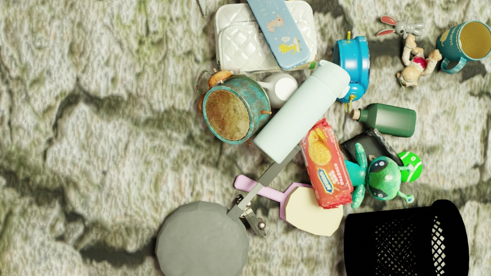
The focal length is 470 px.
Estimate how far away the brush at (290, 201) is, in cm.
95.1
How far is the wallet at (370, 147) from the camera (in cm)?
97.9
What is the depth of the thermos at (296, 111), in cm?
86.1
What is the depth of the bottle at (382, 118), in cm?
99.1
